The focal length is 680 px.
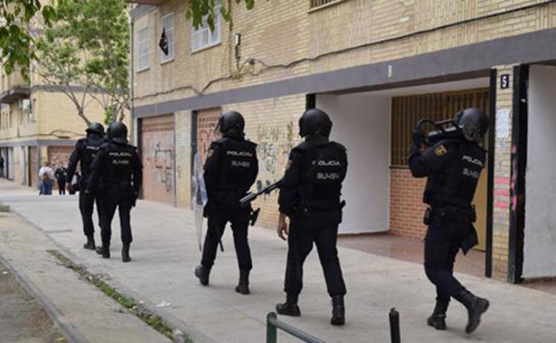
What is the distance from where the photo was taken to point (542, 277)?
7.64 m

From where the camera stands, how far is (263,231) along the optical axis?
496 inches

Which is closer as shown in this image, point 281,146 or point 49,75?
point 281,146

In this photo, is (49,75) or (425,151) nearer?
(425,151)

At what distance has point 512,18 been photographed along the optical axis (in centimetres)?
748

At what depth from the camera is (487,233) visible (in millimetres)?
7848

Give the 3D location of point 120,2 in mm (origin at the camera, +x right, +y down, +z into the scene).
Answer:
(-5495, -5900, 23656)

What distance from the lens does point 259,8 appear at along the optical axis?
1317 cm

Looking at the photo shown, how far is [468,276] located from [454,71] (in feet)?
8.20

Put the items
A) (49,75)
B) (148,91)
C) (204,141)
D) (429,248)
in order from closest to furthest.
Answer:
1. (429,248)
2. (204,141)
3. (148,91)
4. (49,75)

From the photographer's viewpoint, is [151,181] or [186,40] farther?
[151,181]

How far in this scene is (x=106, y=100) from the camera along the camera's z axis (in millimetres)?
34812

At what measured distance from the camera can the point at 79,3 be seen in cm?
2294

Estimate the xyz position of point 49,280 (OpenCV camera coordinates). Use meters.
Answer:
(-2.75, 1.31, 8.12)

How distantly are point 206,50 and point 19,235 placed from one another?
591 cm

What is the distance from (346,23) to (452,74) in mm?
2583

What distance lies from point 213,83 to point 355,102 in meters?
4.53

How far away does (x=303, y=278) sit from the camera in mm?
8094

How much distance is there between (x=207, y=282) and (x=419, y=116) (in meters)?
5.31

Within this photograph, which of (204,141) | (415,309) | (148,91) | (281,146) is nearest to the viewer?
(415,309)

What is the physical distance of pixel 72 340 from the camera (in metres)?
5.55

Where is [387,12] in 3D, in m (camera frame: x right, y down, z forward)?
(1.55, -2.25, 9.56)

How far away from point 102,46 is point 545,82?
65.9ft
